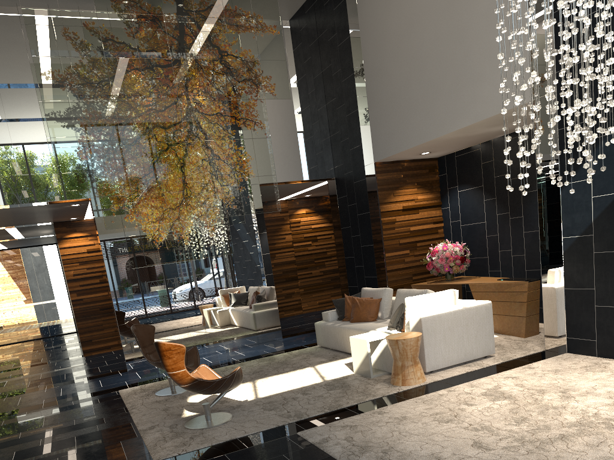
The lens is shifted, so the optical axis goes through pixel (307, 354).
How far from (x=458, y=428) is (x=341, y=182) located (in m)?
6.63

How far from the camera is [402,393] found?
528 cm

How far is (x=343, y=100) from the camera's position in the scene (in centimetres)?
892

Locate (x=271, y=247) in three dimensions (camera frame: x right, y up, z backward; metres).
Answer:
(-0.84, 2.58, -12.44)

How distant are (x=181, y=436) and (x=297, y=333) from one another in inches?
210

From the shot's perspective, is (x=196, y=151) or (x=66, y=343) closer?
(x=196, y=151)

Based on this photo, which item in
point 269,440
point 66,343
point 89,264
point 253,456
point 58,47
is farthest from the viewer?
point 66,343

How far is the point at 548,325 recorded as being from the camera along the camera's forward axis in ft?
19.8

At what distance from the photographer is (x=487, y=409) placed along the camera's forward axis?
4461mm

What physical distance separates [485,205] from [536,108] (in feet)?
15.1

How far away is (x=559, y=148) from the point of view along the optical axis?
17.9 ft

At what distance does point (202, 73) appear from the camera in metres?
7.62

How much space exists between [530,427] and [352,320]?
3895mm

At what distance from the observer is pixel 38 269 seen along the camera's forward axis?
625 inches

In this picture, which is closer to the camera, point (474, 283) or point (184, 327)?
point (474, 283)

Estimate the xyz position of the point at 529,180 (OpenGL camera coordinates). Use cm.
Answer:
(318, 249, -740)

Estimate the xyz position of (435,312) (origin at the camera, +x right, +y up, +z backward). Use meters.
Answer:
(1.43, 0.47, -5.78)

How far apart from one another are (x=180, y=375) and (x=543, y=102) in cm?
474

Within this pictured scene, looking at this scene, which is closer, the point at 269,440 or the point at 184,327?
the point at 269,440

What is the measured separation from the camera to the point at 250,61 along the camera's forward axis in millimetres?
7894

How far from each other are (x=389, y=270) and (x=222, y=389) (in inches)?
186

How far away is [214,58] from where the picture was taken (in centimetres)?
766

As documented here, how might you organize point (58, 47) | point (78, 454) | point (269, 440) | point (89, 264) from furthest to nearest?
1. point (89, 264)
2. point (58, 47)
3. point (78, 454)
4. point (269, 440)
